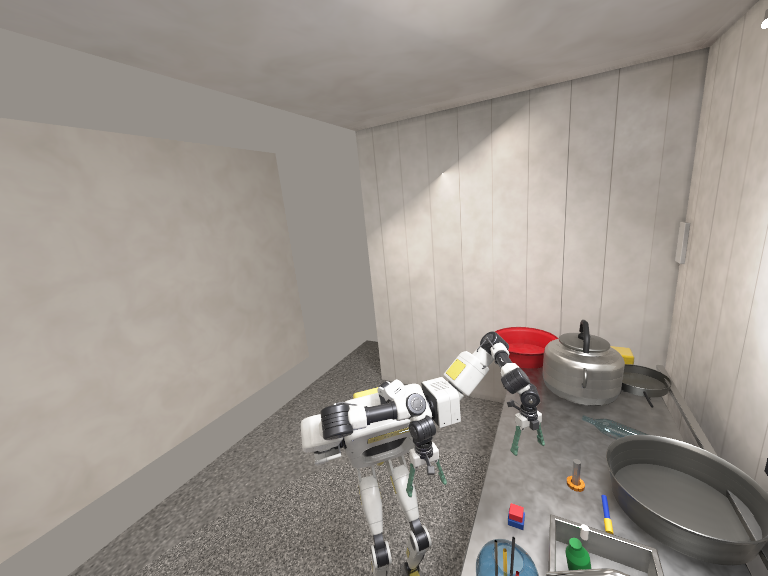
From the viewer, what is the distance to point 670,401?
99.09 inches

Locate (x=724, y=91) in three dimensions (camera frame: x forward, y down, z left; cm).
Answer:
(187.2, -116.1, -201.2)

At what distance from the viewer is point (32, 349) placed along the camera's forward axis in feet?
7.65

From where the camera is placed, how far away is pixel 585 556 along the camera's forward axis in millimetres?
1049

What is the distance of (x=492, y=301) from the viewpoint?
10.471ft

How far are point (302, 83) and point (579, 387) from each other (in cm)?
255.1

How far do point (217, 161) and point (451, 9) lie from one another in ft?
10.00

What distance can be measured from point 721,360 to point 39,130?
472.9 centimetres

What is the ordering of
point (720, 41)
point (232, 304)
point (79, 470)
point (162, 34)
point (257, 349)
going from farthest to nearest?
point (257, 349) → point (232, 304) → point (79, 470) → point (720, 41) → point (162, 34)

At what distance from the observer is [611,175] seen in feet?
8.18

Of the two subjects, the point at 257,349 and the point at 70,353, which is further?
the point at 257,349

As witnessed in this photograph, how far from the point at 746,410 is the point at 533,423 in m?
1.20

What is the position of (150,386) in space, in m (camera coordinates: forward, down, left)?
(3.028, 0.941, 2.231)

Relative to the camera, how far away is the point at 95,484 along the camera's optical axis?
2.69m

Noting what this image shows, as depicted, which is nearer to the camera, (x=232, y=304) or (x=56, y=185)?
(x=56, y=185)

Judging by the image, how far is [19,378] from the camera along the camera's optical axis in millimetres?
2279

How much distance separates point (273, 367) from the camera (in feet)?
14.32

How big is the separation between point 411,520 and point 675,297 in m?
2.58

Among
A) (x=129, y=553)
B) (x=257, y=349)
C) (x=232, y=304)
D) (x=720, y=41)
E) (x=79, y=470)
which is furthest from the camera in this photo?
(x=257, y=349)

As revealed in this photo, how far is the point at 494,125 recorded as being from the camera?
2.78m

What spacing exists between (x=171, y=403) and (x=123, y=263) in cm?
144.9

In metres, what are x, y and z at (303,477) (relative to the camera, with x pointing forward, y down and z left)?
(2.710, 1.621, 0.689)

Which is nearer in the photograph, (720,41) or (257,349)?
(720,41)
